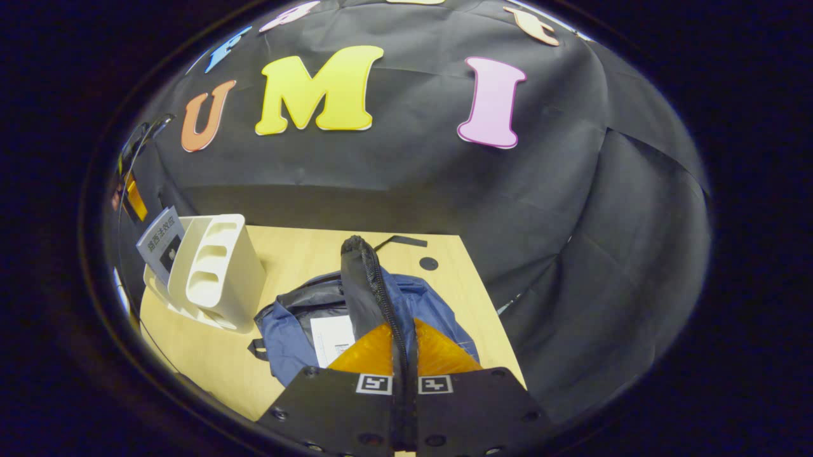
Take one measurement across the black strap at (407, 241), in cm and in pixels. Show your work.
Physical size ≈ 14.5 cm
Edge pixels: (380, 243), (424, 240)
Size in pixels = sqrt((424 - 380)^2 + (243 - 240)^2) = 44 px
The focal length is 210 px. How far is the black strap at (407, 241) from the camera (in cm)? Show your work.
Depth = focal length * physical size / size in pixels = 210 * 14.5 / 44 = 69.2 cm
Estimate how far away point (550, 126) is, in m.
0.388
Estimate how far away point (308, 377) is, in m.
0.064
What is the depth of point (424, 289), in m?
0.454
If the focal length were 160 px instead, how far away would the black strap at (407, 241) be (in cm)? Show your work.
Depth = focal length * physical size / size in pixels = 160 * 14.5 / 44 = 52.7 cm
